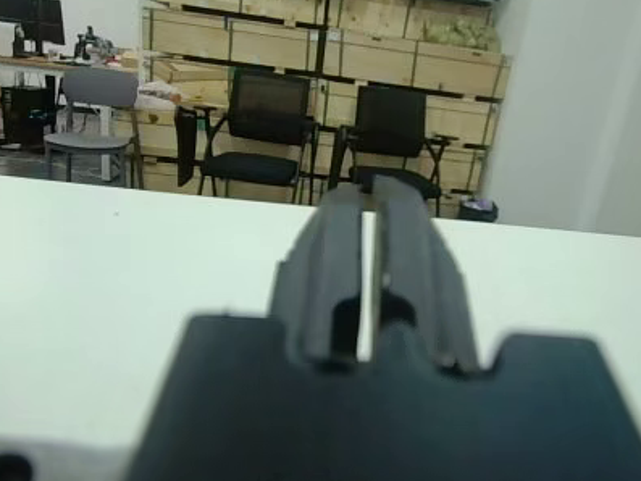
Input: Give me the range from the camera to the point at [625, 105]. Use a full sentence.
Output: The camera depth at the point at [625, 105] is 2.51 m.
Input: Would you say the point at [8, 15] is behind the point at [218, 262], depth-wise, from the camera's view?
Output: Yes.
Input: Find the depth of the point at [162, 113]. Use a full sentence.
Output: Along the camera's viewing axis, the point at [162, 113] is 2.58 m out.
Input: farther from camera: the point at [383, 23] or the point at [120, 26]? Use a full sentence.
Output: Of the point at [383, 23] and the point at [120, 26], the more distant from the viewpoint is the point at [120, 26].
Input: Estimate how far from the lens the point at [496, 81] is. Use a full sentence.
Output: From the lens, the point at [496, 81] is about 2.84 m away.
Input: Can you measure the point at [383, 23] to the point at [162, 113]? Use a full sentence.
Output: In the real scene, the point at [383, 23] and the point at [162, 113] are separated by 1.43 m, point to point.
